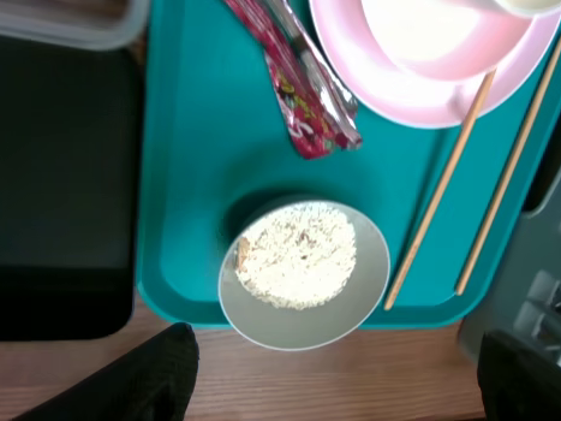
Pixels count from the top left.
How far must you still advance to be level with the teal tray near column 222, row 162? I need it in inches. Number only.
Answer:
7.2
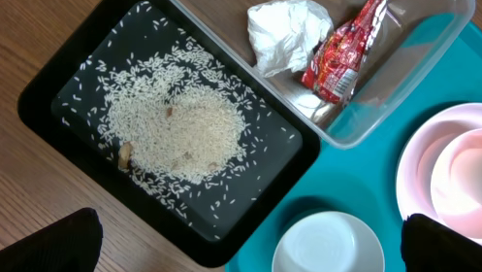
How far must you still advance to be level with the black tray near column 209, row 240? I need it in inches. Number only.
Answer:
7.6
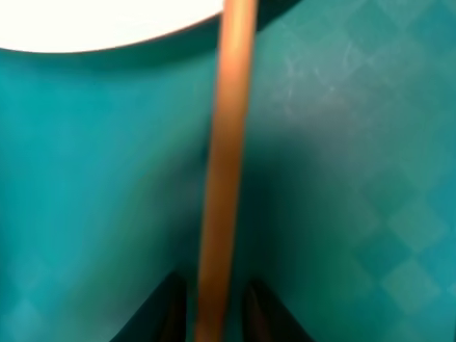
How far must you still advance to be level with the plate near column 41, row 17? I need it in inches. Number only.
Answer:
1.2
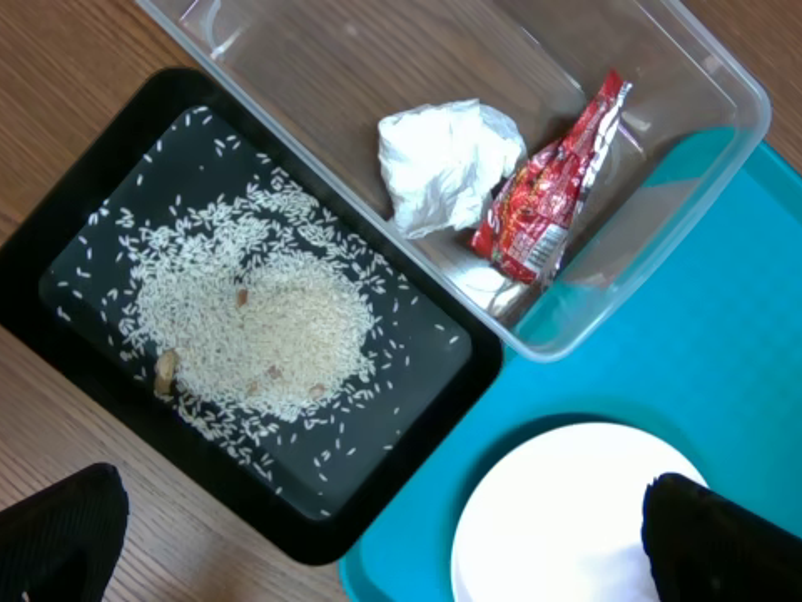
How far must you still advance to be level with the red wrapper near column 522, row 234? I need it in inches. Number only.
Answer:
9.9
